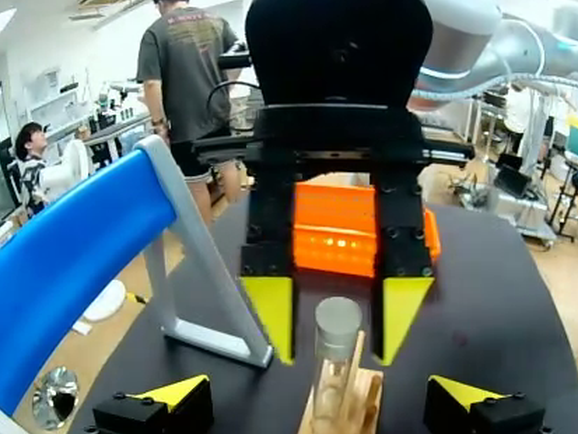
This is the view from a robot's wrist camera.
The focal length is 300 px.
The spot at [451, 259] has a depth from the camera of 0.480 m.
Between the spot at [309, 41] and the spot at [451, 259], the distance is 0.498 m.
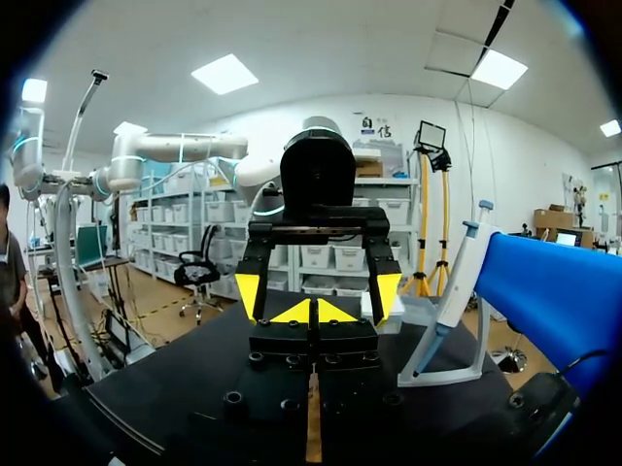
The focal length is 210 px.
The spot at [241, 285] has a depth from the camera of 0.138 m.
Between the spot at [219, 220] and the spot at [287, 77], the distance is 1.833 m.
